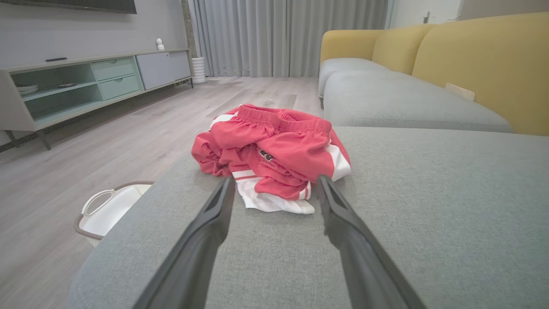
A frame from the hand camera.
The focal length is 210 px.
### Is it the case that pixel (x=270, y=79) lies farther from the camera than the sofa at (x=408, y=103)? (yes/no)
Yes

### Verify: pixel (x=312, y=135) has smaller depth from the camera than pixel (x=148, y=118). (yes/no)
Yes

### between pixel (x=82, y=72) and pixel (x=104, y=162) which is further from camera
Pixel (x=82, y=72)

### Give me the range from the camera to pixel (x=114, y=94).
5.8 ft

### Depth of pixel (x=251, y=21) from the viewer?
11.1 ft

